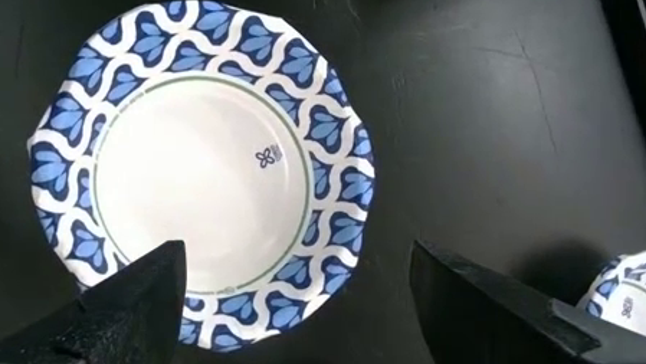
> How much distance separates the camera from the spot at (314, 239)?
about 28 cm
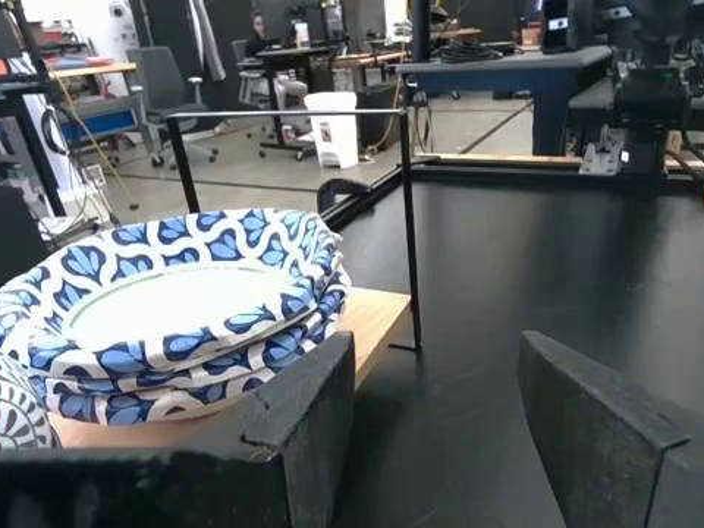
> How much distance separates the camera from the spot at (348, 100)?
about 356 cm
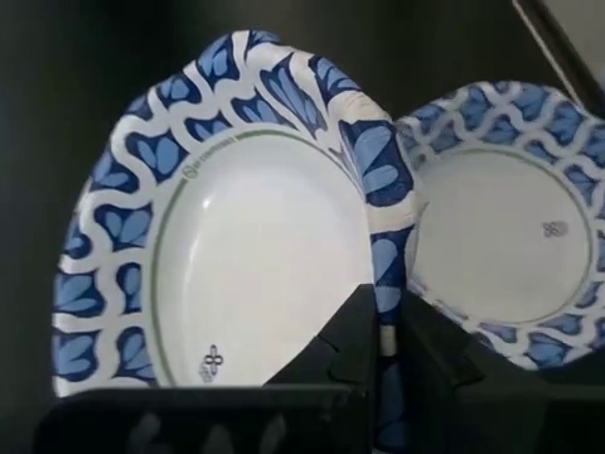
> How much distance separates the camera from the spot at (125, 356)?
about 17 cm
